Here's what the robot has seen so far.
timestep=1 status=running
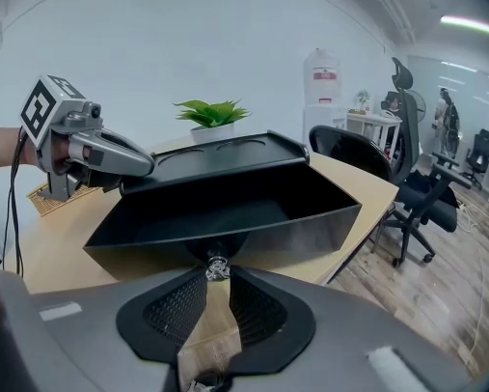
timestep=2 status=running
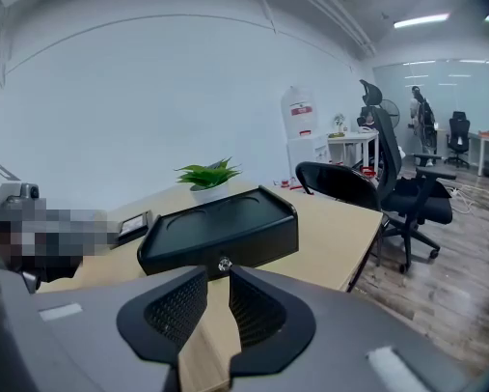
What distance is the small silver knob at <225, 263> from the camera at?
The image puts the small silver knob at <225, 263> at a depth of 19.8 cm.
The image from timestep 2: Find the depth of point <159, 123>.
In camera coordinates, point <159, 123> has a depth of 78.6 cm.
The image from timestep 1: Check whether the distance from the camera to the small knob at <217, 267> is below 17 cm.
yes
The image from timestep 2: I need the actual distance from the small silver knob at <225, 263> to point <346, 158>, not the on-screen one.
The segment joining the small silver knob at <225, 263> and point <346, 158> has a length of 284.7 cm.
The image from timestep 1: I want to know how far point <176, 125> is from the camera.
Point <176, 125> sits 81.5 cm from the camera.
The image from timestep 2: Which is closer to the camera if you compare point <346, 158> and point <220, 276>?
Weighing point <346, 158> against point <220, 276> for camera distance, the nearer is point <220, 276>.
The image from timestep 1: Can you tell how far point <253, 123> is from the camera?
Point <253, 123> sits 107.0 cm from the camera.
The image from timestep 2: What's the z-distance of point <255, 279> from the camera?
From where the picture was taken, point <255, 279> is about 8.0 cm away.
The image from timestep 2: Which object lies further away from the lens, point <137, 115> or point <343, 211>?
Between point <137, 115> and point <343, 211>, the greater distance from the camera belongs to point <137, 115>.
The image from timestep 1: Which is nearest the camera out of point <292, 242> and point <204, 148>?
Weighing point <292, 242> against point <204, 148> for camera distance, the nearer is point <292, 242>.
